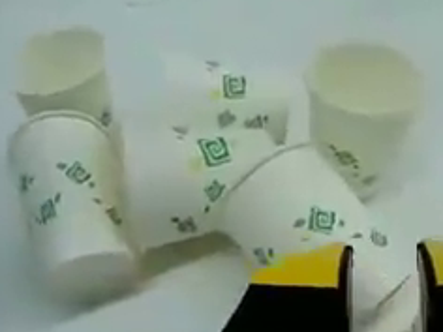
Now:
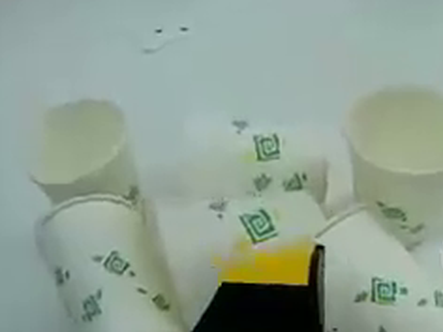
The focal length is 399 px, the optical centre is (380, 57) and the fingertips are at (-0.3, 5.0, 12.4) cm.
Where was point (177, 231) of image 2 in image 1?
[139, 150]
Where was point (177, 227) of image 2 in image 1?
[140, 147]
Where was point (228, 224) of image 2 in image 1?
[186, 146]
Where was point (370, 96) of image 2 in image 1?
[334, 47]
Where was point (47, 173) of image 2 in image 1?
[26, 87]
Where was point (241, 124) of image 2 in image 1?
[213, 64]
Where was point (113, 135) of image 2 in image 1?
[92, 59]
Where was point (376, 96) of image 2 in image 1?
[340, 48]
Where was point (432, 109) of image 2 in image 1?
[392, 65]
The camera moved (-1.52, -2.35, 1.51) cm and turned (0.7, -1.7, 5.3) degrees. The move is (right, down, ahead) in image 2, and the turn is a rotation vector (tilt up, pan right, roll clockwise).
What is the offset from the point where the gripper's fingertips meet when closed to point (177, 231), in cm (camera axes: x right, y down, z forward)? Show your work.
Match in image 1: (139, 150)
Lens distortion: too large to triangulate
Depth by eye ≈ 15.0 cm
Right of the camera ≈ -9.1 cm
Down from the camera ≈ 7.8 cm
From the fingertips = (right, down, depth) − fingertips = (-9.1, 7.8, 15.0) − (-0.3, 5.0, 12.4) = (-8.8, 2.8, 2.6) cm
Between the fingers? no
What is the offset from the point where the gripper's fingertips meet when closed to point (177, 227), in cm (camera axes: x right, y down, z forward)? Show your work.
Match in image 1: (140, 147)
Lens distortion: too large to triangulate
Depth by eye ≈ 15.1 cm
Right of the camera ≈ -9.2 cm
Down from the camera ≈ 7.7 cm
From the fingertips = (right, down, depth) − fingertips = (-9.2, 7.7, 15.1) − (-0.3, 5.0, 12.4) = (-8.9, 2.7, 2.7) cm
Between the fingers? no
